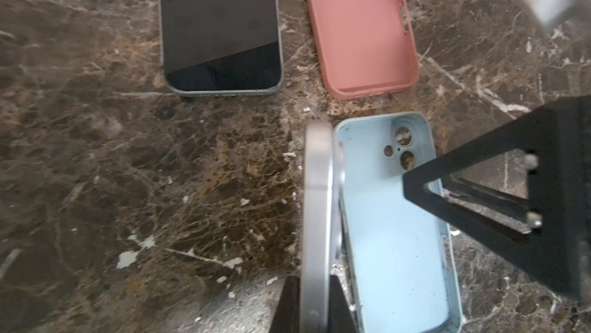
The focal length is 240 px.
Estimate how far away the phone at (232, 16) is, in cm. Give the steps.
Actual size ≈ 7.1 cm
Edges: (160, 20), (277, 14)
Size in pixels = √((277 − 160)² + (20 − 14)²) = 117 px
Distance from the camera = focal length × actual size / size in pixels = 240 × 7.1 / 117 = 14.6 cm
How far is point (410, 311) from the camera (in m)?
0.167
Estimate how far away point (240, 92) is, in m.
0.150
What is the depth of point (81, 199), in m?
0.129
